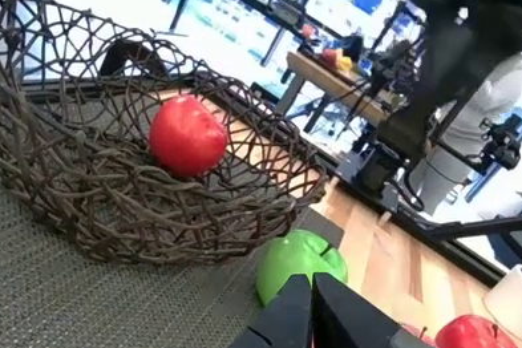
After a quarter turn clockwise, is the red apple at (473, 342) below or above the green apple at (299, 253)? below
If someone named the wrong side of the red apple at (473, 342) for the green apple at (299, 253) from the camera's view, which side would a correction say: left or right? left
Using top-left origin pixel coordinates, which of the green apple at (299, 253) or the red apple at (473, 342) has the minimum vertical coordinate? the green apple
